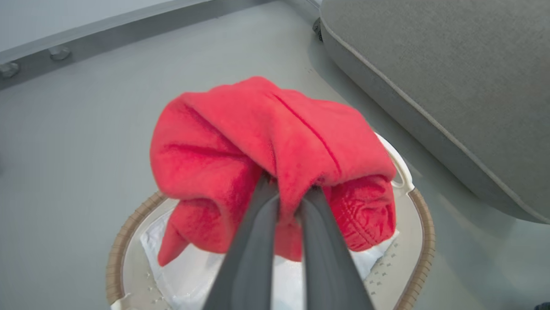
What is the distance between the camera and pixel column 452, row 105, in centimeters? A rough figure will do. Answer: 31
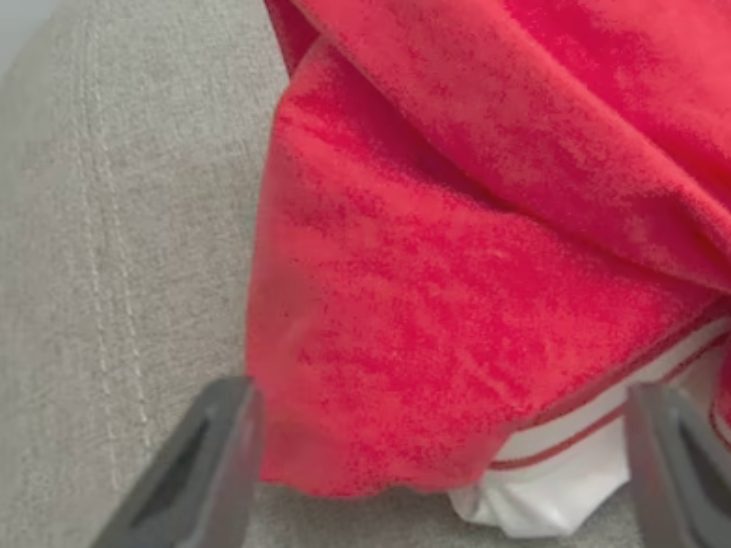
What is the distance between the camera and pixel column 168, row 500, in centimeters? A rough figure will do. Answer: 9
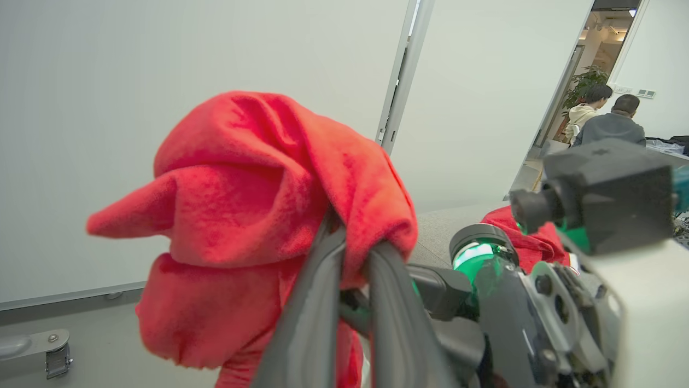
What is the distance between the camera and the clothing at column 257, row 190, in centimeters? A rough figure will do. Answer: 9
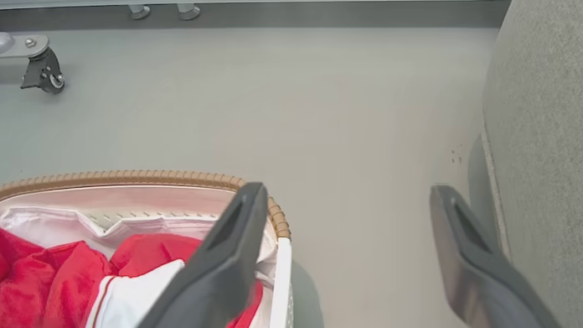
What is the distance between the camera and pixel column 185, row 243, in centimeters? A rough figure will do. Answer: 33
